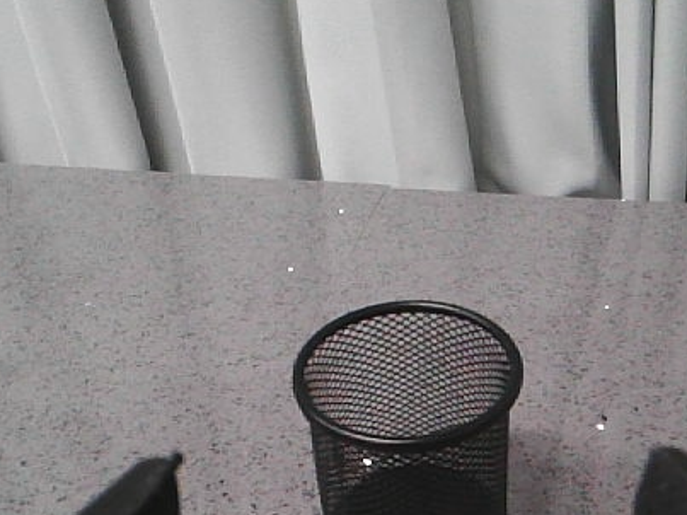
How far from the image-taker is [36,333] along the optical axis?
53.8 cm

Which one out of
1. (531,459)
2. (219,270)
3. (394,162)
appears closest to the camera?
(531,459)

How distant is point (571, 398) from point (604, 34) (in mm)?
311

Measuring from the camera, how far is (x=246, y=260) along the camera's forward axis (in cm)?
59.8

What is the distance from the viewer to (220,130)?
0.705 meters

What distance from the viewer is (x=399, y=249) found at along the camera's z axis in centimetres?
59.1

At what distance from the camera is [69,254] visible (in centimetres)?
62.4

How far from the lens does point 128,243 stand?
632 millimetres

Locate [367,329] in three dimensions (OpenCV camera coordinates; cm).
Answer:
(1.0, 3.1, 35.7)

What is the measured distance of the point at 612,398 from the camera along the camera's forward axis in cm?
43.3

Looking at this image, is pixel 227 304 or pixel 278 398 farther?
pixel 227 304

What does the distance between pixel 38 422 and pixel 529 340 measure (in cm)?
27.6

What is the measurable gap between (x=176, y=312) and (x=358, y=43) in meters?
0.245

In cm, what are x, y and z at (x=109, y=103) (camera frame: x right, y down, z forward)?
(-19.3, -12.8, 72.4)

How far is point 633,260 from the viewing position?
553mm

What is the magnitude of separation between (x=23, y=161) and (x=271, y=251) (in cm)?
32.7

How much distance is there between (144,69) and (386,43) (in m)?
0.221

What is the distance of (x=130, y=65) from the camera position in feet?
2.386

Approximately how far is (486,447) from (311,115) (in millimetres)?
460

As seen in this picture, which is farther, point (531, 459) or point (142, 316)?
point (142, 316)

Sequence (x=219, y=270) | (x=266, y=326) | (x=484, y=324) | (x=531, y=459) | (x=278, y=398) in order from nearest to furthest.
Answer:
(x=484, y=324), (x=531, y=459), (x=278, y=398), (x=266, y=326), (x=219, y=270)

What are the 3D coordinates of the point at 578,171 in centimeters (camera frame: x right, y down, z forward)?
(19.4, -7.1, 67.8)

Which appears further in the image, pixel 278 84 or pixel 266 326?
pixel 278 84
